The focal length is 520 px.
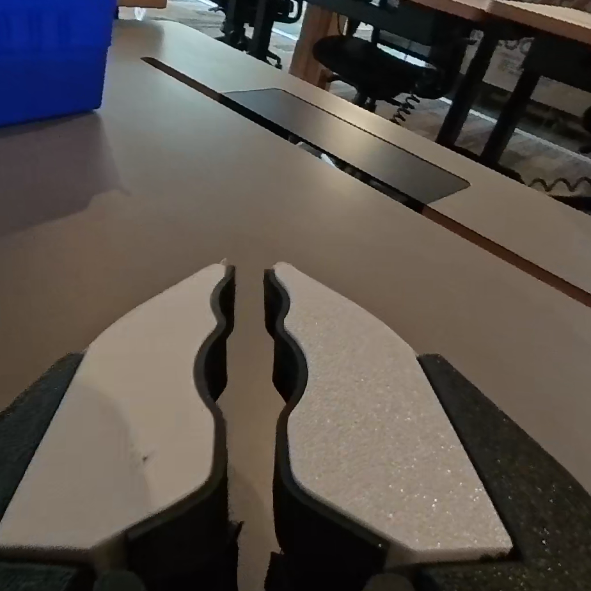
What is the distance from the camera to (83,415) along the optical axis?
78 millimetres

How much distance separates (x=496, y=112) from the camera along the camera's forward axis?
12.894 feet

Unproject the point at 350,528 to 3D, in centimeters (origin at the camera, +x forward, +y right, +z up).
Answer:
(6.4, 0.6, -2.9)

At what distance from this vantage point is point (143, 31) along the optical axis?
682 mm

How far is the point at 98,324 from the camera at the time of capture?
0.234m

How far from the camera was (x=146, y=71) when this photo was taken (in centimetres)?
54.6

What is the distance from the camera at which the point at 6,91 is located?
1.143ft

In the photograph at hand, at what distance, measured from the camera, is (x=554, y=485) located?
72 millimetres

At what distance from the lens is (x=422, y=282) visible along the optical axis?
0.337m

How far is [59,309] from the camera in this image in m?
0.235

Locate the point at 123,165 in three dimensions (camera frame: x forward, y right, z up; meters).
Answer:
(0.365, -0.126, 0.092)

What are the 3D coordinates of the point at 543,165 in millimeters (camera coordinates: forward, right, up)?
(3198, 1433, 750)
